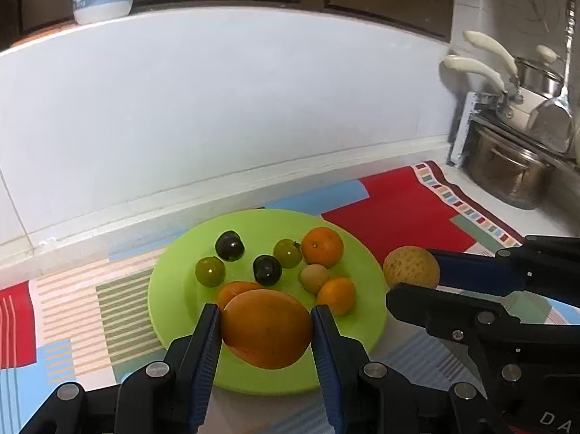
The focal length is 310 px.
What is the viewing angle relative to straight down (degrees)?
54 deg
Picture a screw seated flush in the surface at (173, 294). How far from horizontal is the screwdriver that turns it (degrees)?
76 deg
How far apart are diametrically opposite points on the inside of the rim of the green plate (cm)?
19cm
